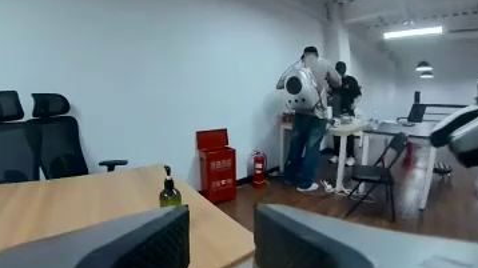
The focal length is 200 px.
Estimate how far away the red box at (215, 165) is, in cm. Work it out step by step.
Physical span ≈ 30.8 cm
Endpoints: (200, 167), (235, 163)
Apparent span = √((235 - 200)² + (167 - 163)²) = 35 px
Distance from the camera = focal length · physical span / apparent span = 200 · 30.8 / 35 = 176.0 cm
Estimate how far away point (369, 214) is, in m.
1.363
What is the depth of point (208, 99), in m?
1.734
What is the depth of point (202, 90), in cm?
168.8
